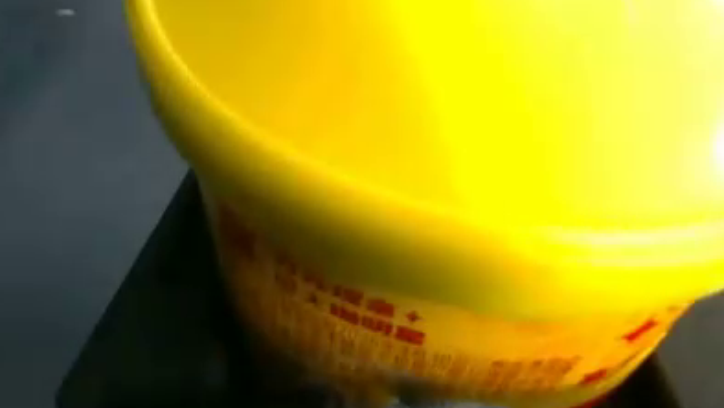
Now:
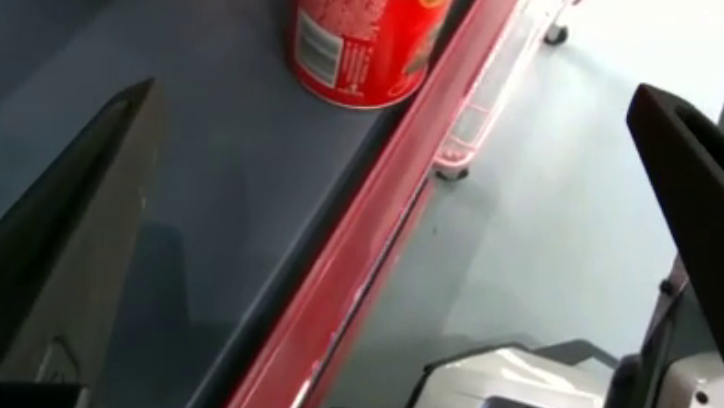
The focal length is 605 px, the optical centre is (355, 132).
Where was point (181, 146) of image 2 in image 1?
out of view
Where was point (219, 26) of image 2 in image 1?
out of view
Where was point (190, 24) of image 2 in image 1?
out of view
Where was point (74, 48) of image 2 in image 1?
out of view
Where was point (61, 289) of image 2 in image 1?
on the gripper
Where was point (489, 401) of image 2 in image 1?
out of view
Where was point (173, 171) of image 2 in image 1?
out of view
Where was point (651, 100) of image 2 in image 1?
on the gripper
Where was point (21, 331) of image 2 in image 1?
on the gripper
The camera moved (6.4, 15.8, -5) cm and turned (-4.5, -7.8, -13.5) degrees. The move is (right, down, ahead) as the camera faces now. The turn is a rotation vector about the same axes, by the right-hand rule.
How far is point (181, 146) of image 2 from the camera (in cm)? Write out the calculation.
In image 1: out of view, so can't triangulate
Estimated depth ≈ 24.5 cm
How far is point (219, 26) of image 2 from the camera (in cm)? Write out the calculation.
In image 1: out of view, so can't triangulate
Estimated depth ≈ 27.8 cm
